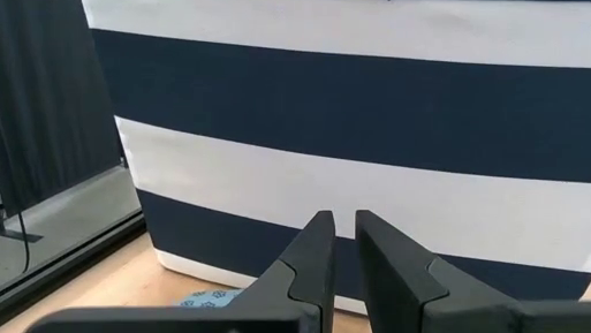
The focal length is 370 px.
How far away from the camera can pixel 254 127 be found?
0.24m

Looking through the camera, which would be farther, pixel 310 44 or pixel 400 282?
pixel 310 44

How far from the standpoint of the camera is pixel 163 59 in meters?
0.25

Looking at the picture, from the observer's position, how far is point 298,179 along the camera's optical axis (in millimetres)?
250

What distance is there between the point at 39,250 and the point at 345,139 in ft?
5.88

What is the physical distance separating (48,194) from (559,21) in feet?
7.23

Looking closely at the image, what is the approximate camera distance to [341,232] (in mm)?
260

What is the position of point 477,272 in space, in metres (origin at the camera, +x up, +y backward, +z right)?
(-0.069, -0.239, 0.118)

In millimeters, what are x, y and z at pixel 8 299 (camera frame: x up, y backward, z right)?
(-106, -305, -229)

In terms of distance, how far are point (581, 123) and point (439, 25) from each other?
0.284 feet

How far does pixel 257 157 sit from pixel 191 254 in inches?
5.63

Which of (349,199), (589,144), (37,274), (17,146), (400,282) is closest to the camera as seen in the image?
(400,282)

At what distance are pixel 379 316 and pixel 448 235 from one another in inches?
6.51

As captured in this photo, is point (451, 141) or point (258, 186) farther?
point (258, 186)

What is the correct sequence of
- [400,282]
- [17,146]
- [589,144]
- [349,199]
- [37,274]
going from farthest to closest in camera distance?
[17,146] → [37,274] → [349,199] → [589,144] → [400,282]

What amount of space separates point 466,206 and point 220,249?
0.660 ft

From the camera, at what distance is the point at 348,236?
261 millimetres

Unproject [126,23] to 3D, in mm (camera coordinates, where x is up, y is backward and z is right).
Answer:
(96, -249, -113)

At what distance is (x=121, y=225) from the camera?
1.336 ft

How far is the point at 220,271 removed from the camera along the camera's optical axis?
33.8 cm

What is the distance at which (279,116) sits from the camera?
0.754ft

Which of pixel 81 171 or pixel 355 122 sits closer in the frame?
pixel 355 122

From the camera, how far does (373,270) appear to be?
0.285 feet
